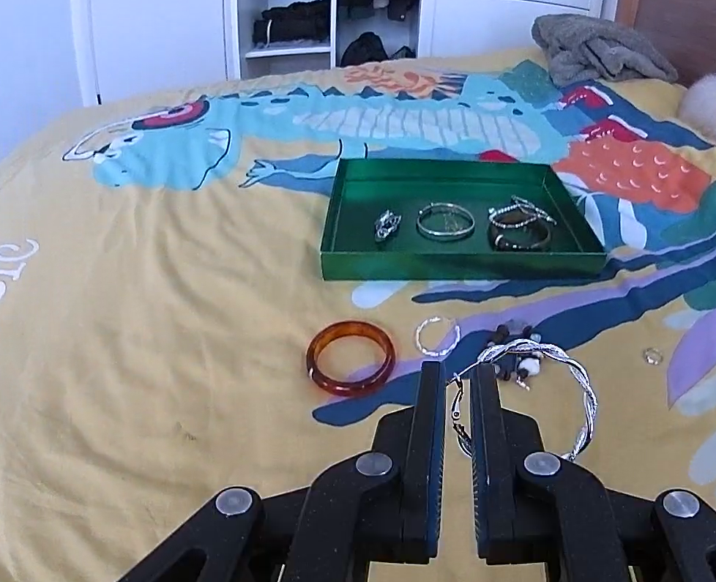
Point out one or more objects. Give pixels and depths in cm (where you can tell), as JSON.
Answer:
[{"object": "green tray", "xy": [460, 262], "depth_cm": 43.7}, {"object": "yellow bedspread", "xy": [118, 342], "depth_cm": 39.7}, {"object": "twisted silver bangle", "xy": [581, 400]}]

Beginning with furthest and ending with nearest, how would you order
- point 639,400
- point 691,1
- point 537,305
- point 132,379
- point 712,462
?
point 691,1 > point 537,305 > point 132,379 > point 639,400 > point 712,462

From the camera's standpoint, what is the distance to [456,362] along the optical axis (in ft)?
1.20

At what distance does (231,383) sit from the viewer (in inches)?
14.44

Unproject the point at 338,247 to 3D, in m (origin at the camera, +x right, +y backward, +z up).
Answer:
(-0.022, -0.500, 0.048)

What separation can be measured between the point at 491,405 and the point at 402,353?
0.942 ft

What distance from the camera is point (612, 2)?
1.26 meters

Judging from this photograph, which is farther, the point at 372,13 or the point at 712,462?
the point at 372,13

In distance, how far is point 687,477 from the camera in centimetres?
25.2

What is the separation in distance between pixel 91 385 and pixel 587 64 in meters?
1.08

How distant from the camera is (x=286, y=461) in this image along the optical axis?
1.028 feet

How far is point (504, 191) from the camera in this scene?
0.59 m

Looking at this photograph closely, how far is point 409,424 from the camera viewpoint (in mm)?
97

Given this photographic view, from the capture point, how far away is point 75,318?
42.5cm

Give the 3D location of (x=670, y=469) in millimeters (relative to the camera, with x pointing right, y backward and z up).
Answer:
(226, -262, -144)

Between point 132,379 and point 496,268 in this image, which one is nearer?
point 132,379

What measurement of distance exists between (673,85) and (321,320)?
92.5 centimetres

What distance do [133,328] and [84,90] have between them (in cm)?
245.3
